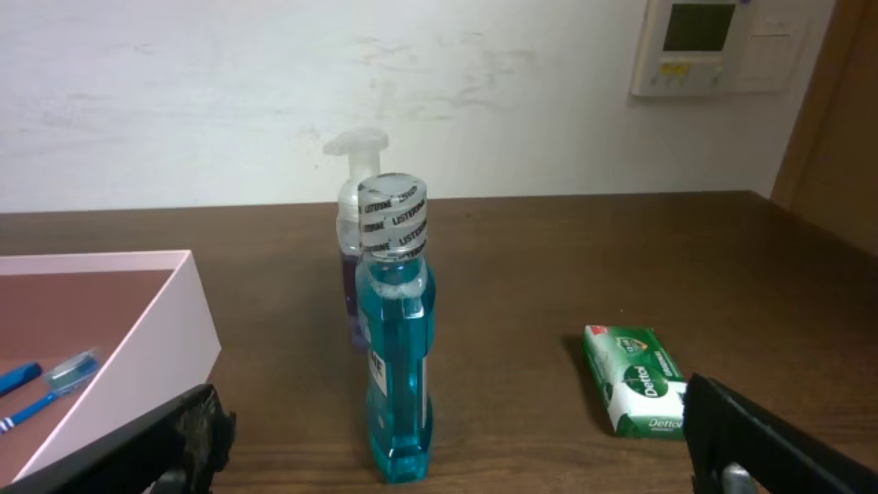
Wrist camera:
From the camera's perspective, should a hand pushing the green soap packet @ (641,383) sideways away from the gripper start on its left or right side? left
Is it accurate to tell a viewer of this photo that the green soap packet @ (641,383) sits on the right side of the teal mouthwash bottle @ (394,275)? yes
